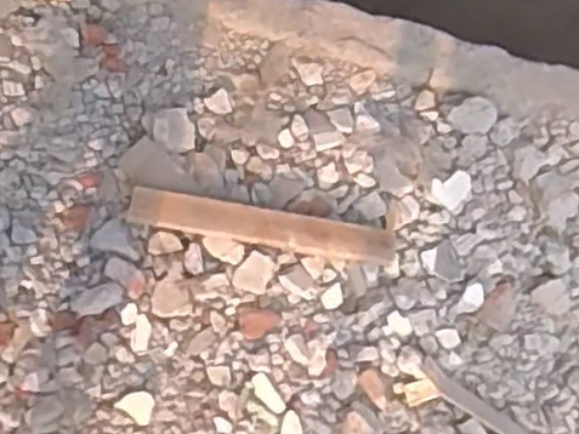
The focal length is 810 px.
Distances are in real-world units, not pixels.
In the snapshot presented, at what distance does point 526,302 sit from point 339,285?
324 millimetres

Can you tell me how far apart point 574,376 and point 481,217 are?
29.4 cm

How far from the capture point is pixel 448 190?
1435 mm

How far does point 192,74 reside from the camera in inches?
56.09

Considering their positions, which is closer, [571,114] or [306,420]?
[306,420]

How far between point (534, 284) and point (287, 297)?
429 mm

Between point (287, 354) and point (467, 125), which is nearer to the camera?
point (287, 354)

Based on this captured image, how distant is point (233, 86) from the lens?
142.6 cm

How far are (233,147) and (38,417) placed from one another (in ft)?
1.720

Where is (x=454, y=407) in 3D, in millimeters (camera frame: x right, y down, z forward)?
(259, 298, 1342)

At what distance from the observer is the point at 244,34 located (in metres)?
1.443

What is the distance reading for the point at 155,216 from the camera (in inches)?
51.17

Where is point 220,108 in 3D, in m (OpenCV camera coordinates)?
(-0.122, -0.191, 1.398)

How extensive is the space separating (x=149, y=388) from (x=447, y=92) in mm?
741

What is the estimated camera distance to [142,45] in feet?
4.665

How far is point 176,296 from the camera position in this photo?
1.285 m

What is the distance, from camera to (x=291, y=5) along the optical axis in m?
1.471

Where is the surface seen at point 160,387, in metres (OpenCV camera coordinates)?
(-0.197, 0.255, 1.251)

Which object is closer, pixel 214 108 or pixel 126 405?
pixel 126 405

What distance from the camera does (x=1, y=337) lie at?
46.98 inches

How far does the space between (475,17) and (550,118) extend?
1.987ft
